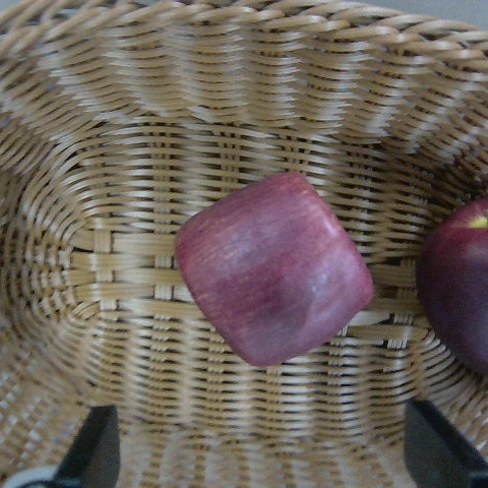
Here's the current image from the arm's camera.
> Tool tip moves 4 centimeters along its heading. Still short of the dark red apple at pixel [275, 271] afterwards? Return JSON.
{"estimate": false}
> Shift the hand to face the dark red apple at pixel [275, 271]: how much over and up or down in cm? Return JSON. Count right and up as positive.
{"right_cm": 0.7, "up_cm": 4.7}
